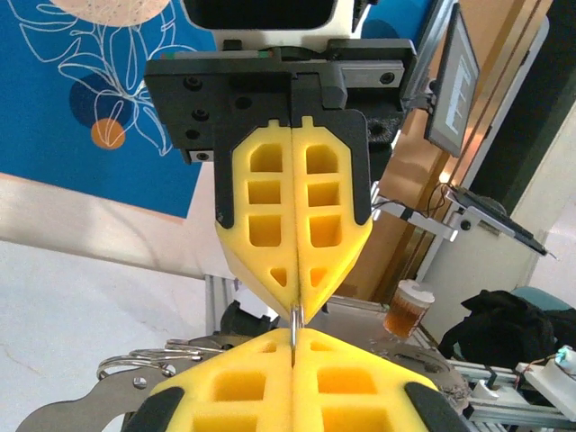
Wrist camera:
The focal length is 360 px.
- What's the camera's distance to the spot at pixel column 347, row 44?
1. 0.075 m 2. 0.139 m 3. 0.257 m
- 2
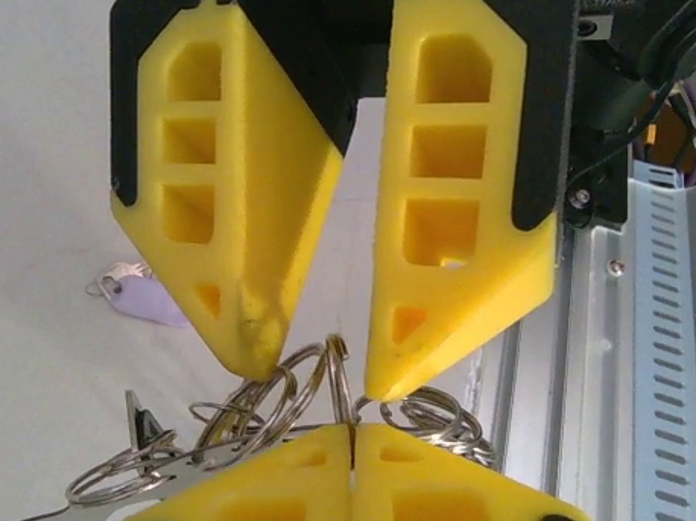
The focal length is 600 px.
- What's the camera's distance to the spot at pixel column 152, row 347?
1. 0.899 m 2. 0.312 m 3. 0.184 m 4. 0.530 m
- 2
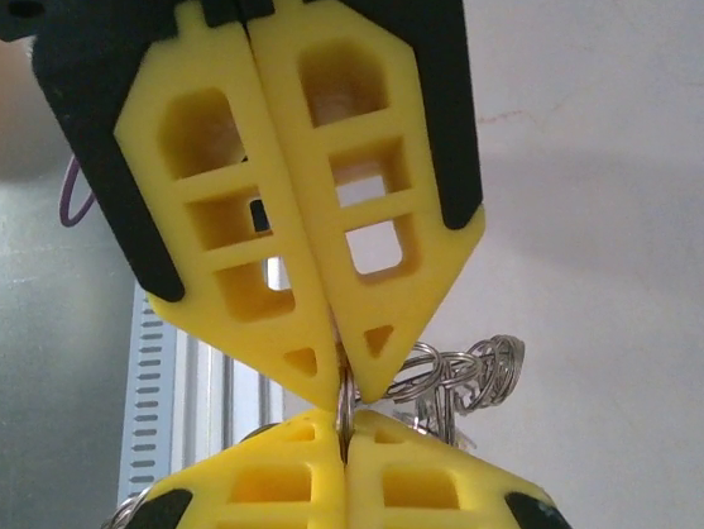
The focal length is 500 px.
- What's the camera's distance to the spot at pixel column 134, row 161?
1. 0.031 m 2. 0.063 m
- 2
